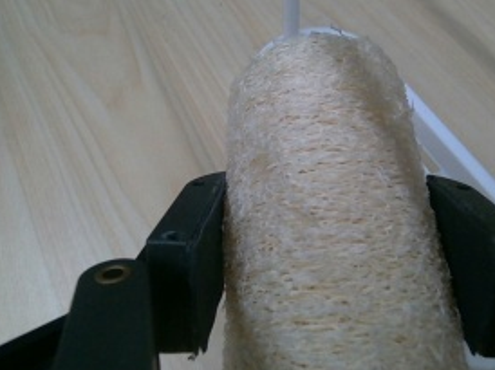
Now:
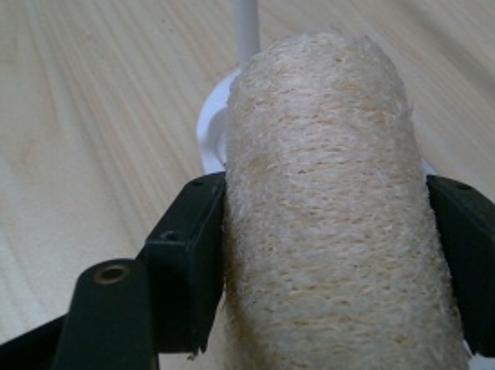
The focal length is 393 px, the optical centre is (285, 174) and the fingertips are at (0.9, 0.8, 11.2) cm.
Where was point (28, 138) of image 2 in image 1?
[118, 87]
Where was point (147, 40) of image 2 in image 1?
[208, 18]
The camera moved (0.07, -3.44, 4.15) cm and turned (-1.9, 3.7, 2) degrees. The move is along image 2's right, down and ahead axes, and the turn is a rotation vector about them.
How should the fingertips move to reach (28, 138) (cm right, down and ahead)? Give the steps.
Match in image 1: (118, 87)
Lens distortion: small
Without the rotation = (118, 87) rotated by (1.9, -3.7, -2) degrees = (82, 77)
Parallax in y = 77 - 138 = -61 px
Pixels from centre = 77 - 174 = -97 px
Depth = (focal length × move down - pixels from centre × move ahead) / parallax = (393 × (-3.44) - (-97) × 4.15) / (-61) = (-1351.92 - (-402.55)) / (-61) = -949.37 / (-61) = 15.6 cm
Right of the camera ≈ -10.4 cm
Down from the camera ≈ -1.4 cm
From the fingertips = (right, down, depth) - fingertips = (-10.4, -1.4, 15.6) - (0.9, 0.8, 11.2) = (-11.3, -2.2, 4.4) cm
Would the fingertips close on that exact spot? no
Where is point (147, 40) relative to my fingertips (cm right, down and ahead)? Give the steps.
Match in image 1: (208, 18)
Lens distortion: small
Without the rotation = (208, 18) rotated by (1.9, -3.7, -2) degrees = (174, 3)
Parallax in y = 3 - 40 = -37 px
Pixels from centre = 3 - 174 = -171 px
Depth = (focal length × move down - pixels from centre × move ahead) / parallax = (393 × (-3.44) - (-171) × 4.15) / (-37) = (-1351.92 - (-709.65)) / (-37) = -642.27 / (-37) = 17.4 cm
Right of the camera = (x - centre x) × depth / focal length = (147 - 285) × 17.4 / 393 = -6.1 cm
Down from the camera = (y - centre y) × depth / focal length = (40 - 174) × 17.4 / 393 = -5.9 cm
From the fingertips = (right, down, depth) - fingertips = (-6.1, -5.9, 17.4) - (0.9, 0.8, 11.2) = (-7.0, -6.7, 6.2) cm
Would the fingertips close on that exact spot? no
